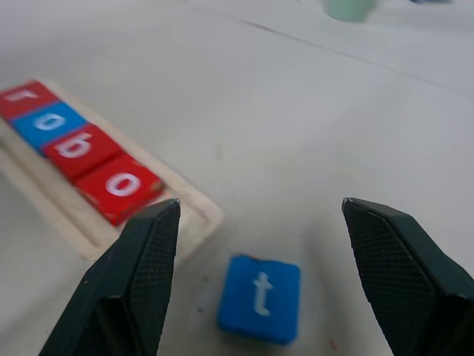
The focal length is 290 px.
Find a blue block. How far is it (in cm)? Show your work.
Pixel: (259, 308)
Opposite edges: (254, 338), (271, 261)
Size in the image = √((271 − 254)² + (338 − 261)²) = 79 px
Actual size ≈ 3.0 cm
Distance = focal length × actual size ÷ size in the image = 290 × 3.0 ÷ 79 = 11.0 cm
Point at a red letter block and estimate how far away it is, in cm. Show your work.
Pixel: (122, 185)
Opposite edges: (93, 205), (145, 167)
Size in the image = √((145 − 93)² + (205 − 167)²) = 64 px
Actual size ≈ 3.1 cm
Distance = focal length × actual size ÷ size in the image = 290 × 3.1 ÷ 64 = 14.0 cm
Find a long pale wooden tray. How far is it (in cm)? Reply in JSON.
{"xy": [52, 194], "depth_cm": 14.6}
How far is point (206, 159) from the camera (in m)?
0.169
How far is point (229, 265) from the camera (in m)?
0.123
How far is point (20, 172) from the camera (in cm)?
15.3
